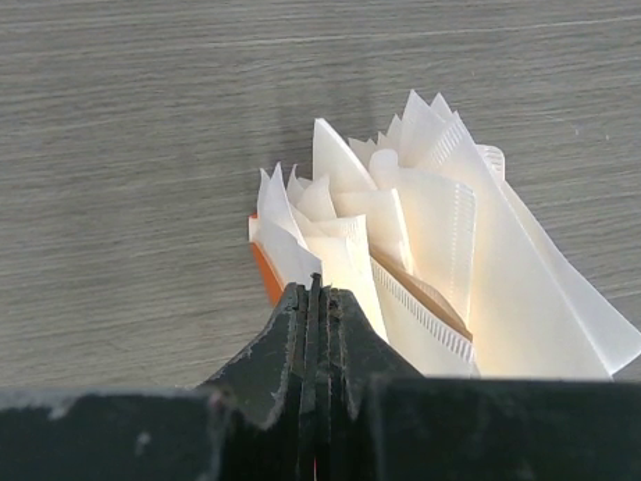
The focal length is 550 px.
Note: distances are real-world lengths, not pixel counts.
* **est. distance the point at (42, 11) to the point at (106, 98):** 5.5 cm
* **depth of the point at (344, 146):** 21.7 cm
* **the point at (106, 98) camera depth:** 29.1 cm
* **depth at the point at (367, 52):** 31.0 cm
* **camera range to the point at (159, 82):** 29.4 cm
